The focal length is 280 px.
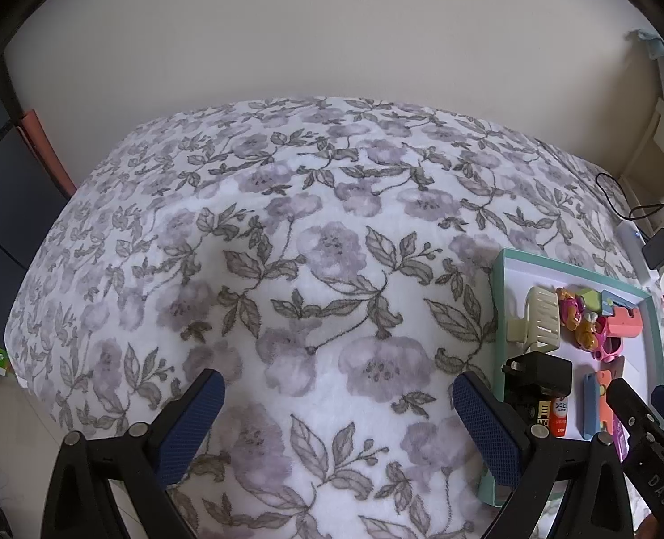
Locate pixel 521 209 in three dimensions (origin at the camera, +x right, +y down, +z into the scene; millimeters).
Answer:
(243, -82, 290)

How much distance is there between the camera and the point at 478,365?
0.201 metres

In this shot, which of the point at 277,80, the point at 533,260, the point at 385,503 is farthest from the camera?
the point at 277,80

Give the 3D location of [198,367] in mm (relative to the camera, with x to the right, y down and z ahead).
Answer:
(-121, 86, 216)

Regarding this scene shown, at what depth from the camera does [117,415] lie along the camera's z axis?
0.617 feet

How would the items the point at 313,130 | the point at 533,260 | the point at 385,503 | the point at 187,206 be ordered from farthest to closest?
1. the point at 313,130
2. the point at 187,206
3. the point at 533,260
4. the point at 385,503

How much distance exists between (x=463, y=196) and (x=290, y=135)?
27.6 cm

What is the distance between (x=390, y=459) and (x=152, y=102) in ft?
2.938

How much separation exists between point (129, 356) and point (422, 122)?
1.756 feet

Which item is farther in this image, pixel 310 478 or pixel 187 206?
pixel 187 206

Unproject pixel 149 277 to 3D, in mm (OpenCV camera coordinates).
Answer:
(-216, 6, 274)

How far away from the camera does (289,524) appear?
14.1cm

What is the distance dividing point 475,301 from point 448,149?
0.814 ft

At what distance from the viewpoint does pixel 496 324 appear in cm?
21.8

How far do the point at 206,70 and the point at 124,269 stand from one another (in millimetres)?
496

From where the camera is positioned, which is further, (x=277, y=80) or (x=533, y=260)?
(x=277, y=80)

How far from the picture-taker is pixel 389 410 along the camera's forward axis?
0.190 metres

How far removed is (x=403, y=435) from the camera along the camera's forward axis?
17.8cm

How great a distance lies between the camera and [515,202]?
295 millimetres

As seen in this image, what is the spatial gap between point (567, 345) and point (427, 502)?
201 millimetres

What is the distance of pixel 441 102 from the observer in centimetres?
43.3

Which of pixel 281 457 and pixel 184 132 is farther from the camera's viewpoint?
pixel 184 132

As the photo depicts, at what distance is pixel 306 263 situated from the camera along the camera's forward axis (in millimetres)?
267
